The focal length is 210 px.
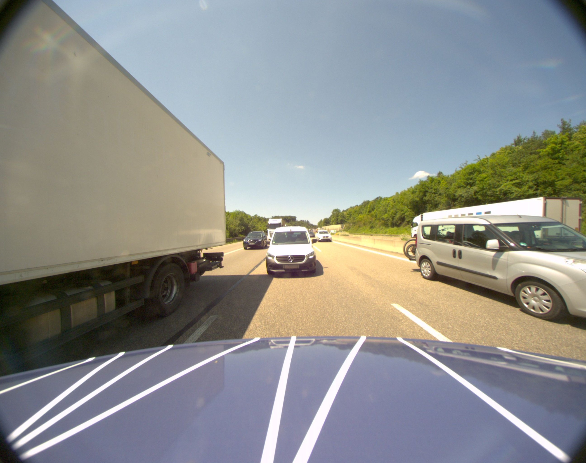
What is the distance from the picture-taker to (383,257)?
1222 cm

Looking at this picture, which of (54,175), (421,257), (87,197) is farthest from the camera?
(421,257)

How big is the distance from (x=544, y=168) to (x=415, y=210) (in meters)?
29.4

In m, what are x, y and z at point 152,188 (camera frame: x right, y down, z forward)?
(-2.43, -0.77, 3.53)

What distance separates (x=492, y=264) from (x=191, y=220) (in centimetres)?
637

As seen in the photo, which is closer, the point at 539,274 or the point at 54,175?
the point at 54,175

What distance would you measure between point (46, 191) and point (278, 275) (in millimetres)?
5387

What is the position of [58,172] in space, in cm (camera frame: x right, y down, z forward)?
(-244, -64, 213)

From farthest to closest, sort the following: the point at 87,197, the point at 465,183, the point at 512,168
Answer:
the point at 465,183
the point at 512,168
the point at 87,197

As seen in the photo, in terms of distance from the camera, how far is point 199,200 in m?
5.17

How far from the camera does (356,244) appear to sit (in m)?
21.6

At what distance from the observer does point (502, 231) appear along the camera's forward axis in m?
4.57

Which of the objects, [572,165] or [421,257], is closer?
[421,257]

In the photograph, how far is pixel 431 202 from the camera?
176 feet

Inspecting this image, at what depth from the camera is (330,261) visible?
11.2 m

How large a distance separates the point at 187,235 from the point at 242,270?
193 inches

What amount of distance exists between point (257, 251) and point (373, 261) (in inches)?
401

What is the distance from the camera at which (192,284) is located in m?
5.34

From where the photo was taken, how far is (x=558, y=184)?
2710 cm

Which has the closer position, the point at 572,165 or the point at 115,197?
the point at 115,197

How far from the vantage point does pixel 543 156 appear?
3318 cm

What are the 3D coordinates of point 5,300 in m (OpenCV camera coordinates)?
(-2.41, 0.56, 1.71)

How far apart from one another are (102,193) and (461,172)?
60.8 metres
